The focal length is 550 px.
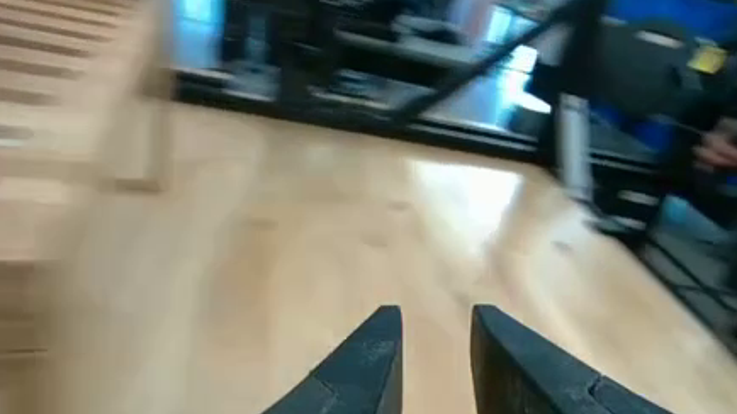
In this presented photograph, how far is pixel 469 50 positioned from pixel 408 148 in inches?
22.49

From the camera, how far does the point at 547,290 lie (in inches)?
18.12

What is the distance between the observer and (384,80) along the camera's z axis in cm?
104.1

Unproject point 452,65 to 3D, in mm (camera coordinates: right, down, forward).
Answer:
(156, -260, 1025)

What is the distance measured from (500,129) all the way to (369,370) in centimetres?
78.0

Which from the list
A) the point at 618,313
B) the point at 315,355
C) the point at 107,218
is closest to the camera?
the point at 315,355

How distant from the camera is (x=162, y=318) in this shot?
0.322 m

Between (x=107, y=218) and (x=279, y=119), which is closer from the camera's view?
(x=107, y=218)

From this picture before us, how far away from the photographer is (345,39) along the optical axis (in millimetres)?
1017

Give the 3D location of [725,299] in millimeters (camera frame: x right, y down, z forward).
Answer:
(347, 89, 511)

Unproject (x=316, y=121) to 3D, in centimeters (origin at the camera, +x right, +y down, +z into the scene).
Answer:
(-6.7, -11.1, 73.0)

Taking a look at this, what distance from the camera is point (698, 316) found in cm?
48.1

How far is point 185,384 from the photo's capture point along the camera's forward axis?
27.9 cm

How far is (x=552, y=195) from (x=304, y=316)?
17.41 inches

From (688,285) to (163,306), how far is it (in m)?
0.485

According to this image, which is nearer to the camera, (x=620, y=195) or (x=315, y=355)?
(x=315, y=355)

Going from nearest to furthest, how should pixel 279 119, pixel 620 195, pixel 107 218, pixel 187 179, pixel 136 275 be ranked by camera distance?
1. pixel 136 275
2. pixel 107 218
3. pixel 187 179
4. pixel 279 119
5. pixel 620 195

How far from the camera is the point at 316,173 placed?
0.579 m

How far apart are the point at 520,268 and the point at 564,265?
0.190 feet

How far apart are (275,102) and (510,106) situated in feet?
1.104

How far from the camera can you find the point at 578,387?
7.1 centimetres

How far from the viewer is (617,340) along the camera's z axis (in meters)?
0.412

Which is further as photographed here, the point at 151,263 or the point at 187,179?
the point at 187,179
